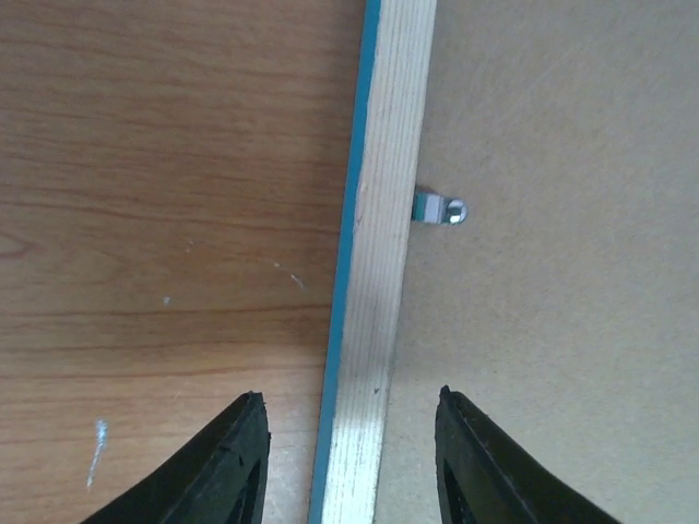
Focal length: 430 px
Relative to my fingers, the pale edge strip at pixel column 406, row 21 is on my right.
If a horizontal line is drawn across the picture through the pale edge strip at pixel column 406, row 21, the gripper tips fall below it.
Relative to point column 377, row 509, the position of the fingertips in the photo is higher.
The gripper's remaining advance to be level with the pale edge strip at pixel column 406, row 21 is 5 centimetres.
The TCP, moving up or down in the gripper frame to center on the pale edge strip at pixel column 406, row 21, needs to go 8 centimetres up.
